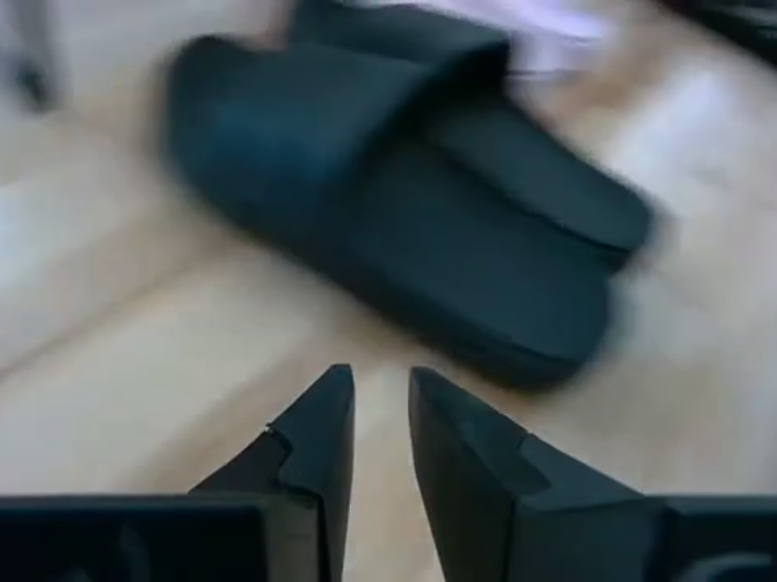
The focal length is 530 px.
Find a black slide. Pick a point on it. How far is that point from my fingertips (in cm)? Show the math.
Where the fingertips would meet: at (383, 387), depth ≈ 11.0 cm
Black slide: at (292, 146), depth ≈ 20.3 cm
Forward = object depth - fingertip depth = 20.3 - 11.0 = 9.3 cm
Right of the fingertips ≈ -2.7 cm
Down from the fingertips ≈ -7.7 cm
Total distance = sqrt(forward^2 + right^2 + down^2) = sqrt(9.3^2 + (-2.7)^2 + (-7.7)^2) = 12.4 cm
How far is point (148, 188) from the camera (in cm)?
23.0
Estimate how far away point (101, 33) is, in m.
0.280
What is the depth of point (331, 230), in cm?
21.1
